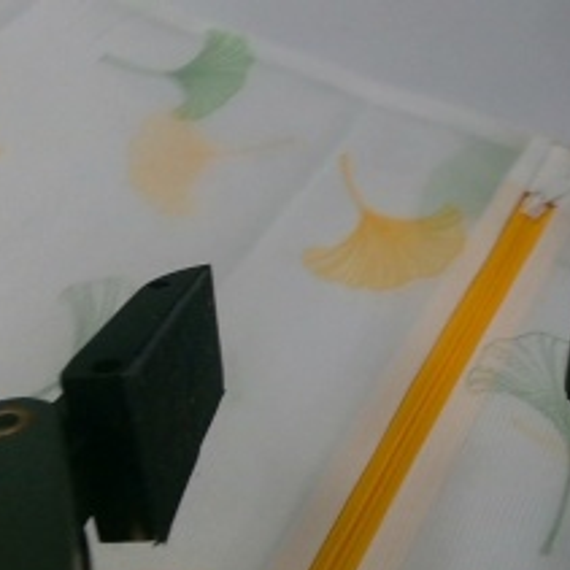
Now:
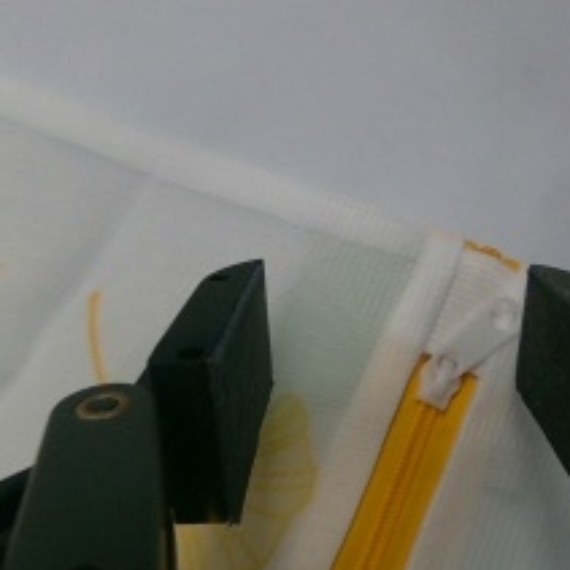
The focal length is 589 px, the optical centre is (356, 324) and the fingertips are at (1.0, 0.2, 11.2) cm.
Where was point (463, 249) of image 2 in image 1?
[551, 145]
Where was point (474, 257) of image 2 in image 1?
[558, 149]
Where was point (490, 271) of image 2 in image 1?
[566, 156]
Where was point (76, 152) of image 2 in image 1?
[330, 89]
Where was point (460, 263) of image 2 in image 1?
[548, 152]
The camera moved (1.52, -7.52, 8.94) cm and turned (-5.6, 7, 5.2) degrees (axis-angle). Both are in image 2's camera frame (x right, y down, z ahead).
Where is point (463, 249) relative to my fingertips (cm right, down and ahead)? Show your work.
Same point in image 1: (551, 145)
Lens distortion: small
Corrected for the turn = (551, 145) rotated by (5.6, -7, -5.2) degrees = (460, 73)
Shift in y = 73 − 249 = -176 px
Pixels from centre = 73 − 324 = -251 px
Depth = (focal length × move down − pixels from centre × move ahead) ÷ shift = (589 × (-7.52) − (-251) × 8.94) ÷ (-176) = (-4429.28 − (-2243.94)) ÷ (-176) = -2185.34 ÷ (-176) = 12.4 cm
Right of the camera = (x − centre x) × depth ÷ focal length = (463 − 356) × 12.4 ÷ 589 = 2.3 cm
Down from the camera = (y − centre y) × depth ÷ focal length = (249 − 324) × 12.4 ÷ 589 = -1.6 cm
From the fingertips = (right, down, depth) − fingertips = (2.3, -1.6, 12.4) − (1.0, 0.2, 11.2) = (1.3, -1.8, 1.2) cm
Between the fingers? no
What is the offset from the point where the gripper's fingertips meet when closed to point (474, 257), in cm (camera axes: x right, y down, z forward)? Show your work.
Same point in image 1: (558, 149)
Lens distortion: small
Corrected for the turn = (558, 149) rotated by (5.6, -7, -5.2) degrees = (467, 76)
Shift in y = 76 − 257 = -181 px
Pixels from centre = 76 − 324 = -248 px
Depth = (focal length × move down − pixels from centre × move ahead) ÷ shift = (589 × (-7.52) − (-248) × 8.94) ÷ (-181) = (-4429.28 − (-2217.12)) ÷ (-181) = -2212.16 ÷ (-181) = 12.2 cm
Right of the camera = (x − centre x) × depth ÷ focal length = (474 − 356) × 12.2 ÷ 589 = 2.4 cm
Down from the camera = (y − centre y) × depth ÷ focal length = (257 − 324) × 12.2 ÷ 589 = -1.4 cm
From the fingertips = (right, down, depth) − fingertips = (2.4, -1.4, 12.2) − (1.0, 0.2, 11.2) = (1.4, -1.6, 1.0) cm
Between the fingers? maybe
